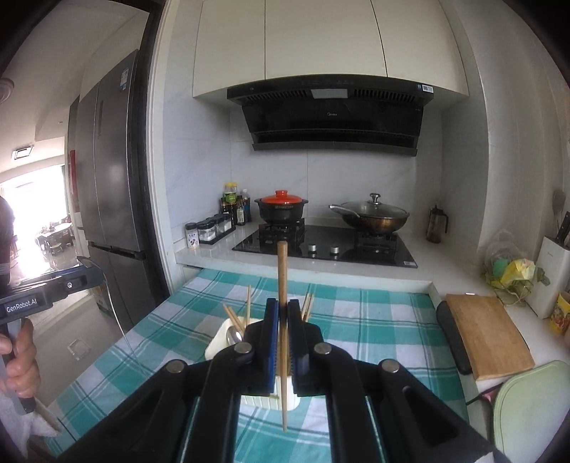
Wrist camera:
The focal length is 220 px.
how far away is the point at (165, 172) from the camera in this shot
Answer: 79.0 cm.
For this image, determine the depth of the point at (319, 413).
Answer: 31.7 cm.
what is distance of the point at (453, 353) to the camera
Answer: 36.0 cm.
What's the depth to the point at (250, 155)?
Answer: 124.7 cm.
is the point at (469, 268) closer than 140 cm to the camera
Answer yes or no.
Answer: Yes.
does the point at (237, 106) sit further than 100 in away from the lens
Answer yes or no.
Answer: No.
